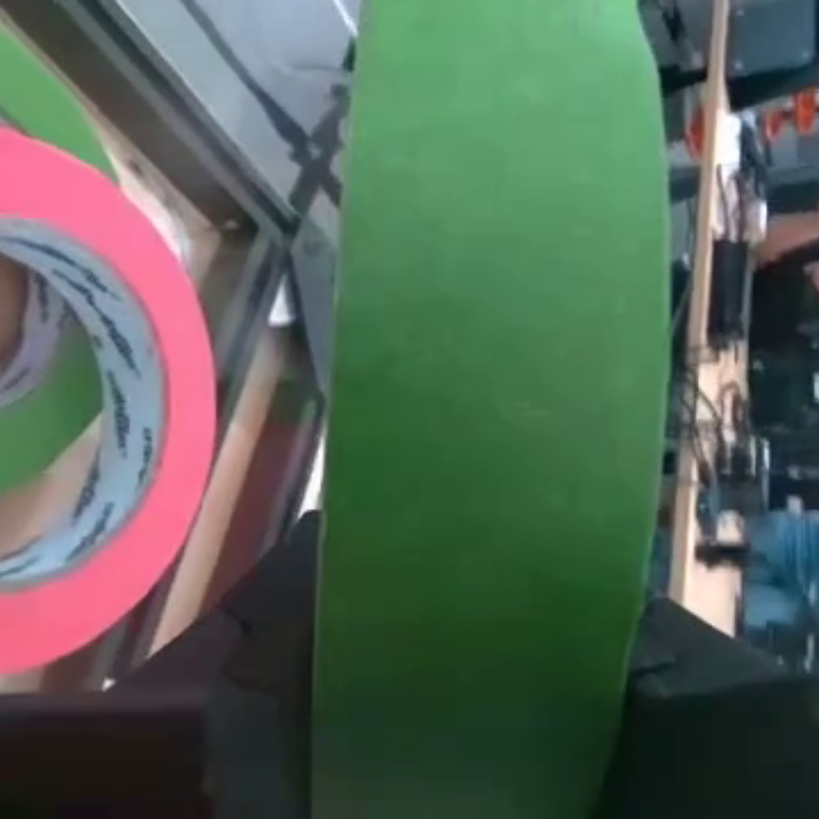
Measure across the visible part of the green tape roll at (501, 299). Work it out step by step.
Real size ≈ 2.6 cm
Edges: (333, 400), (660, 421)
Size in the image = √((660 - 333)² + (421 - 400)²) = 328 px
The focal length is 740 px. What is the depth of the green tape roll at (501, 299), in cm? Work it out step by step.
Depth = focal length · real size / size in the image = 740 · 2.6 / 328 = 5.9 cm
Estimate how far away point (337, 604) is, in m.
0.062
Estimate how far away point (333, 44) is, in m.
0.213
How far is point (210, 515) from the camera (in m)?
0.277
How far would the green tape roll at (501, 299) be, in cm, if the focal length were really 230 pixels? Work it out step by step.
Depth = focal length · real size / size in the image = 230 · 2.6 / 328 = 1.8 cm
